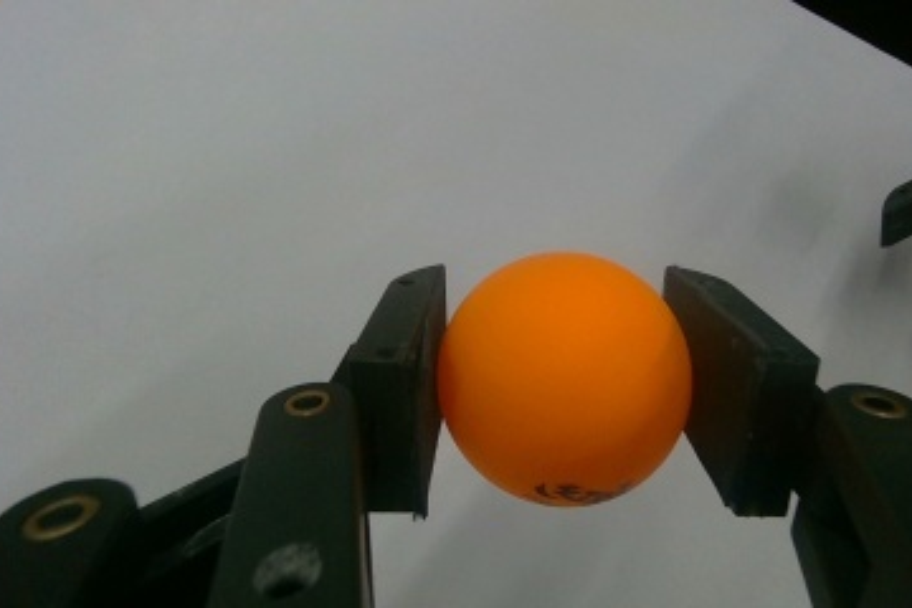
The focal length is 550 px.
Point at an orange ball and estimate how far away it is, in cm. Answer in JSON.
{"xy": [563, 373], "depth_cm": 7.9}
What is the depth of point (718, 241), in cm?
24.3
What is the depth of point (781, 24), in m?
0.34
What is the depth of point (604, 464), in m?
0.08
